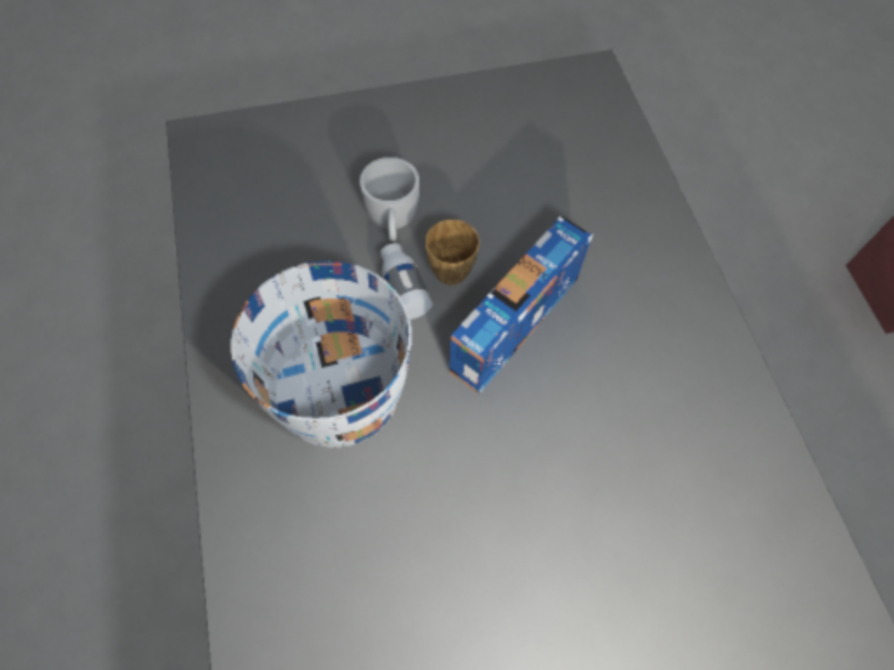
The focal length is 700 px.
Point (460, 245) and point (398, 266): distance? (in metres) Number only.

0.097

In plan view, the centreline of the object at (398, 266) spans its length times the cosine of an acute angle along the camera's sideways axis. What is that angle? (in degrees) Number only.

69

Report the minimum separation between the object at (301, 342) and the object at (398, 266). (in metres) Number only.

0.036

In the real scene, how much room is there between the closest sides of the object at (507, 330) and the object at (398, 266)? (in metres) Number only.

0.073

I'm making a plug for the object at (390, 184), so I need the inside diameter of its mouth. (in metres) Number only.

0.070

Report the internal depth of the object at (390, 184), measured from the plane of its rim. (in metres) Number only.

0.060

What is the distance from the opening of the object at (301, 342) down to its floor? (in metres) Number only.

0.138

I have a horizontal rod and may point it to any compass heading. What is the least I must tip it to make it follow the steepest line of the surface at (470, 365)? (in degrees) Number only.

90

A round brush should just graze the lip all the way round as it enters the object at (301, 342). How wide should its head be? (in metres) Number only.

0.188

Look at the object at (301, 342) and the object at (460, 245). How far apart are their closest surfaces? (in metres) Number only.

0.102

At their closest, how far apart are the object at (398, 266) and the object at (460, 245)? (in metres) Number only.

0.017

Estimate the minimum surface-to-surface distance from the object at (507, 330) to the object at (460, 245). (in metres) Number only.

0.060

